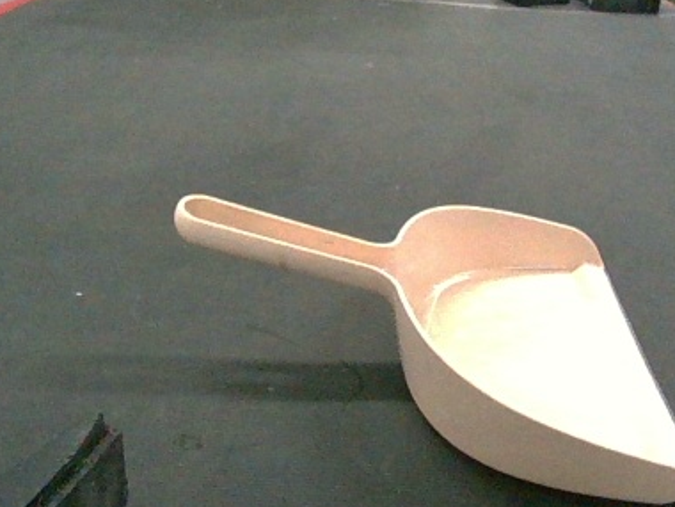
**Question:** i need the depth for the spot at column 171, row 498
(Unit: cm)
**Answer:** Roughly 33.4 centimetres.

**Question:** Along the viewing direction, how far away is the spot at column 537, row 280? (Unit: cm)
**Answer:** Roughly 49.4 centimetres.

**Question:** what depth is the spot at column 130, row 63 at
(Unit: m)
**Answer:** Roughly 1.025 metres.

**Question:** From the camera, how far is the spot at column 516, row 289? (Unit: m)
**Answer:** Roughly 0.484 metres.

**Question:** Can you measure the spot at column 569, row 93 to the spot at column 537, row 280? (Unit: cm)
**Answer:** Roughly 51.4 centimetres.

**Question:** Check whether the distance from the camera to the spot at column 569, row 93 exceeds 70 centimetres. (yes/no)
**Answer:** Yes.

